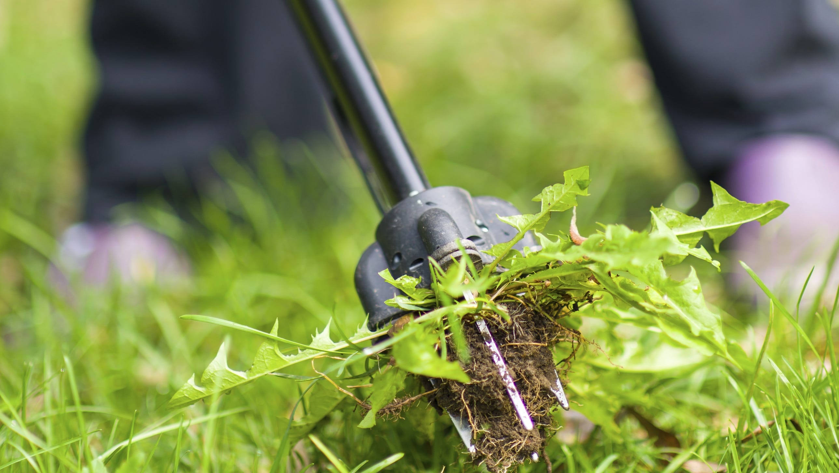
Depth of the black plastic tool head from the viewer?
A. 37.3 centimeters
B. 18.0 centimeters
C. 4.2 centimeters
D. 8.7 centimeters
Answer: A. 37.3 centimeters
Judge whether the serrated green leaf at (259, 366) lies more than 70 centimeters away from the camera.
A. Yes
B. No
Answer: B. No
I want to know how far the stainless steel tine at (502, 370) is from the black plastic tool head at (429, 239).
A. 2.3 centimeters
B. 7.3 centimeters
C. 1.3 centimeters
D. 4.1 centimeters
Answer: B. 7.3 centimeters
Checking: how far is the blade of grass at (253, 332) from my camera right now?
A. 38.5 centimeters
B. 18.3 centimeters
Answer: A. 38.5 centimeters
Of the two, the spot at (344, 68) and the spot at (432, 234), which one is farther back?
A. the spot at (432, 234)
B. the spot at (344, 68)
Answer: B. the spot at (344, 68)
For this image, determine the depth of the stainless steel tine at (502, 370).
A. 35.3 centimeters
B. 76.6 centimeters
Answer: A. 35.3 centimeters
